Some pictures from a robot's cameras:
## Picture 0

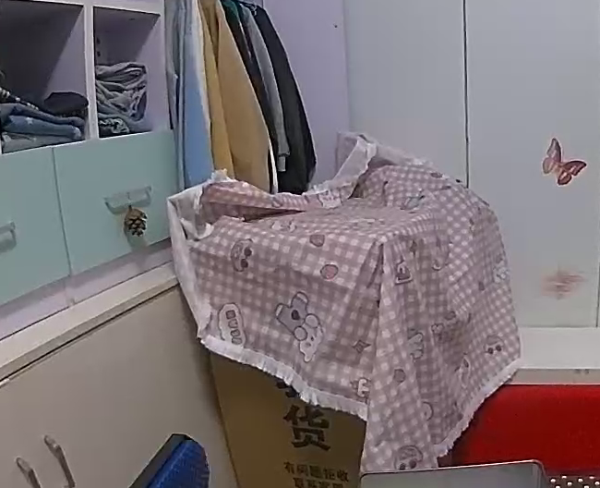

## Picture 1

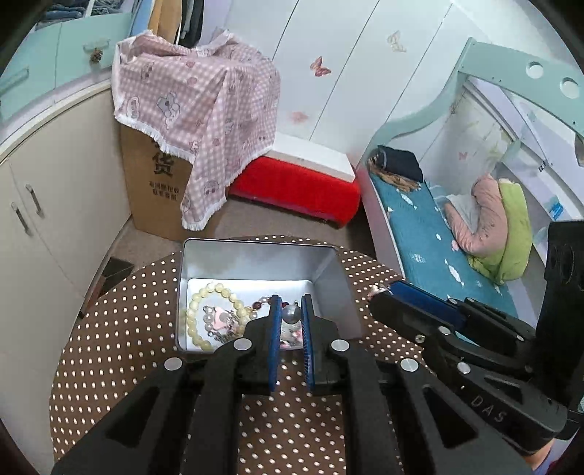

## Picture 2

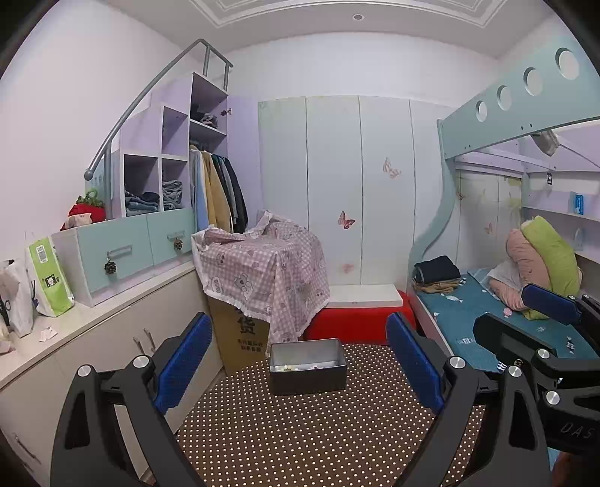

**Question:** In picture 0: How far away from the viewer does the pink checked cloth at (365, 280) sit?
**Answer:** The camera is 97.5 centimetres from the pink checked cloth at (365, 280).

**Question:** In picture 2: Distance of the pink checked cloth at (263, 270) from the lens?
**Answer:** Close to 101.0 centimetres.

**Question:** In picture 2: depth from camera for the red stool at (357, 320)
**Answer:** Roughly 144.3 centimetres from the viewpoint.

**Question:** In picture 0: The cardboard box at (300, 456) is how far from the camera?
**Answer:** 117.9 centimetres, roughly.

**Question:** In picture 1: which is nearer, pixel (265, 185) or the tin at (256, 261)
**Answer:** The tin at (256, 261), it seems.

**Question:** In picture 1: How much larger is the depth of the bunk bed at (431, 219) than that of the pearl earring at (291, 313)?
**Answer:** Close to 104.2 centimetres.

